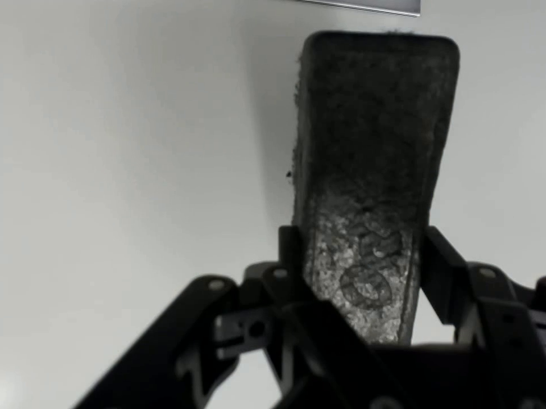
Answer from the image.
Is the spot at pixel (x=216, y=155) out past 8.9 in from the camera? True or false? True.
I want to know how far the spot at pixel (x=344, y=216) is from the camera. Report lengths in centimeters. Depth: 14.5 cm.
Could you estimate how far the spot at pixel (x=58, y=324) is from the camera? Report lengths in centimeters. Roughly 32.0 cm from the viewpoint.
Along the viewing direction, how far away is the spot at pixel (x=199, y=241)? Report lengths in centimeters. Approximately 31.9 cm.
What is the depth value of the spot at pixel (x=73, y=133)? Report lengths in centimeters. The spot at pixel (x=73, y=133) sits about 29.5 cm away.
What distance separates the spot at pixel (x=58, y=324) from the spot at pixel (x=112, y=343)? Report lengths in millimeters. Best guess: 42 mm.
